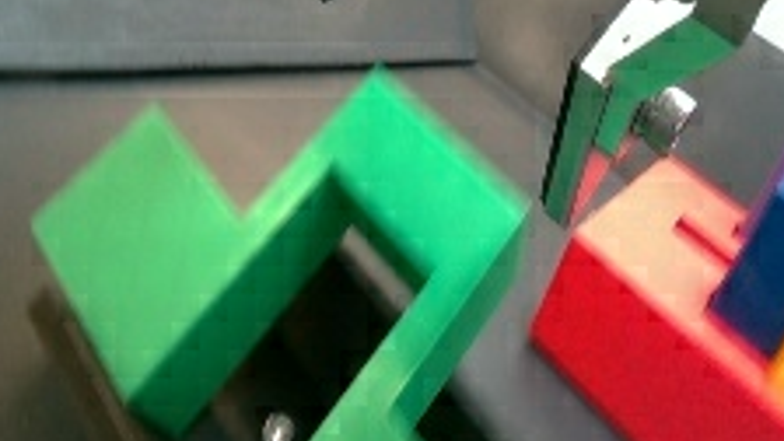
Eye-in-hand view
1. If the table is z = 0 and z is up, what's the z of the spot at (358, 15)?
2.7 centimetres
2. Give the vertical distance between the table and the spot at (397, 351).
6.5 centimetres
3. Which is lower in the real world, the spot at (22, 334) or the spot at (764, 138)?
the spot at (22, 334)
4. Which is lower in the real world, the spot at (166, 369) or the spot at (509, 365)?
the spot at (509, 365)
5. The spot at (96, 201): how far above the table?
4.2 centimetres
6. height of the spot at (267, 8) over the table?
2.8 centimetres
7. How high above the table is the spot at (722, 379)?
4.9 centimetres
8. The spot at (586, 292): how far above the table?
3.8 centimetres
